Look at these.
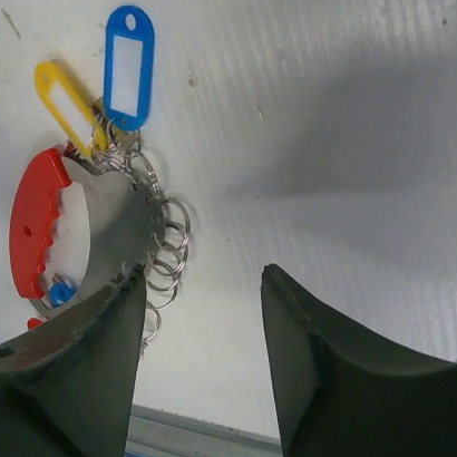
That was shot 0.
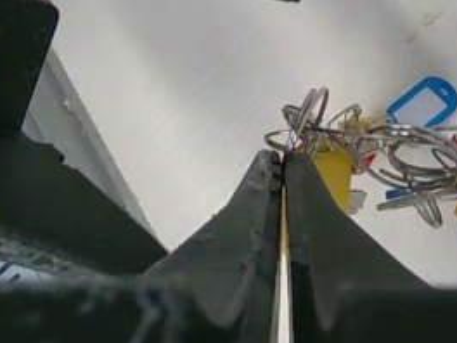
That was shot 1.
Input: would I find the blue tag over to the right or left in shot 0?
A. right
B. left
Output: B.
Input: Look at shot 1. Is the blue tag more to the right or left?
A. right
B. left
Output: A.
